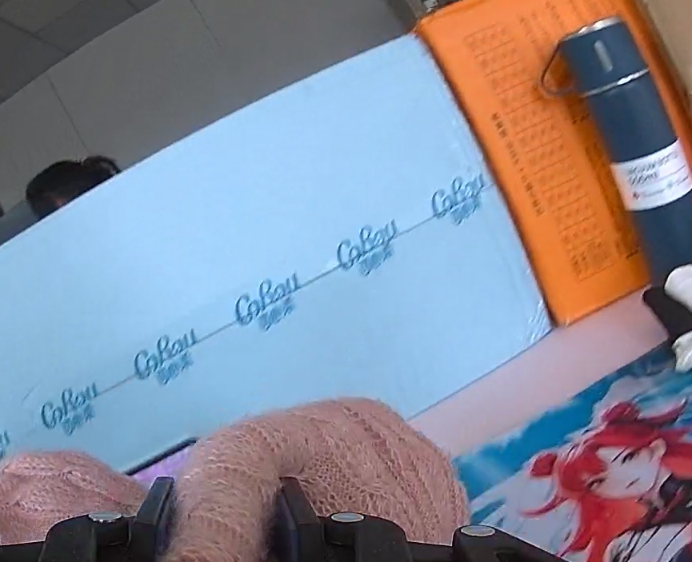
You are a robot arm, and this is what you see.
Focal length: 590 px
The actual distance between point (349, 262) and point (595, 104) is close to 232 millimetres.
The depth of point (597, 145) is 472 millimetres.
The range from the camera to point (434, 110) is 463 millimetres.
